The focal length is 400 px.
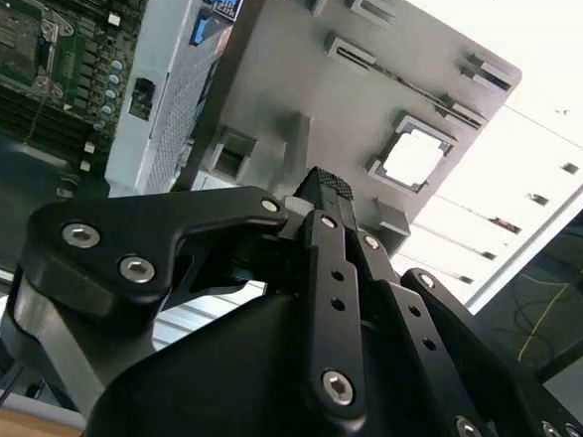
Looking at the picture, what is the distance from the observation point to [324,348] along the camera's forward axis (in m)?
0.071

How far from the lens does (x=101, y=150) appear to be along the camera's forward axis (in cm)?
36.4

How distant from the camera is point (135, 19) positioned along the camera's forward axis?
303 millimetres

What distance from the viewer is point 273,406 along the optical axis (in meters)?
0.066

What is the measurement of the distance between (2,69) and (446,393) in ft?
1.332

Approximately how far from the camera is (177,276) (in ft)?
0.323

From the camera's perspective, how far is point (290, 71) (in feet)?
1.082

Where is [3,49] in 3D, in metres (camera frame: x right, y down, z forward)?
(-0.236, -0.139, 0.320)

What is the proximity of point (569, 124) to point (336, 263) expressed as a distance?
0.357 metres

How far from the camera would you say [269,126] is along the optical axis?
0.357m

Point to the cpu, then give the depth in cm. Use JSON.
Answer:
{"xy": [417, 158], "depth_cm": 34.9}

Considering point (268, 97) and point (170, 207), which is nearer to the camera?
point (170, 207)

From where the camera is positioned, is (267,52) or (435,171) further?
(435,171)

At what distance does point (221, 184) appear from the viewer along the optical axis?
0.402 m

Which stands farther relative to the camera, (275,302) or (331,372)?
(275,302)

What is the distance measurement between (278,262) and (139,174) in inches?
4.93

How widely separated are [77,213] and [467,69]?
326 millimetres

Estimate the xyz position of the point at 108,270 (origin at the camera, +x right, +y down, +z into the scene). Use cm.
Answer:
(-3.2, 0.9, 7.0)
